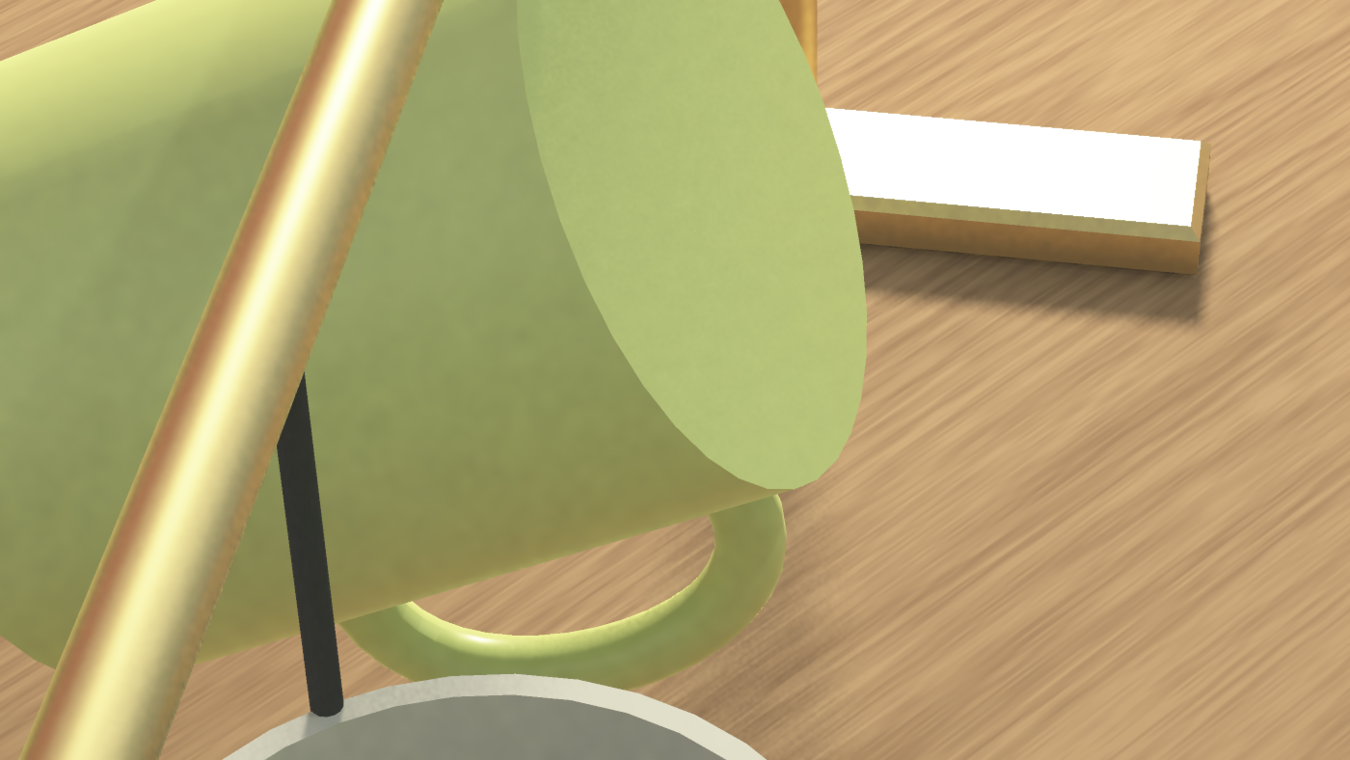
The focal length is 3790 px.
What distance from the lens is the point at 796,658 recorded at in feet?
2.120

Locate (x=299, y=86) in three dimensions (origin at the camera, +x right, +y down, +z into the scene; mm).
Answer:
(-37, -29, 374)

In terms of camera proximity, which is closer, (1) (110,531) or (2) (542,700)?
(2) (542,700)

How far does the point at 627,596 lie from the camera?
65.8 centimetres

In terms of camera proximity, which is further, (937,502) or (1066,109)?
(1066,109)

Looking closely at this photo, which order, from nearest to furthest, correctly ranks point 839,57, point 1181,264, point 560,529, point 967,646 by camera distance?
1. point 560,529
2. point 967,646
3. point 1181,264
4. point 839,57

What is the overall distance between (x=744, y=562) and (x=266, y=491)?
0.256ft

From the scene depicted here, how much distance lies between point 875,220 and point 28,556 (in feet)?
0.884

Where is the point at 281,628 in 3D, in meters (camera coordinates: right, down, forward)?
(-0.052, 0.033, 0.500)

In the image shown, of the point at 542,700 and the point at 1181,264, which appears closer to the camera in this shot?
the point at 542,700

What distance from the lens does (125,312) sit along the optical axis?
0.467 m

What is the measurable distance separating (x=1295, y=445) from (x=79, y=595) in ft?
0.888

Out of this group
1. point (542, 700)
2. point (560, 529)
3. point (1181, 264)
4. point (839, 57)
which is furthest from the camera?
point (839, 57)

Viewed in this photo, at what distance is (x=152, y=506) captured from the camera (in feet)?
1.070

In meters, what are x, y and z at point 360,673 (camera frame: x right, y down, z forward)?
(-0.054, 0.050, 0.646)

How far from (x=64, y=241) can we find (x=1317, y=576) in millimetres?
269

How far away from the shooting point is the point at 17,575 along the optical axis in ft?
1.602

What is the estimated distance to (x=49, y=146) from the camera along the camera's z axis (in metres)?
0.479

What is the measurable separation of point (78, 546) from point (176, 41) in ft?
0.214

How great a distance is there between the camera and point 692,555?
2.184 feet

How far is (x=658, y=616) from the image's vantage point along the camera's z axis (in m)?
0.535

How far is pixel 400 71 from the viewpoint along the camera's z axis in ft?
1.237

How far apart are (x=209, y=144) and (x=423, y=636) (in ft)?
0.346
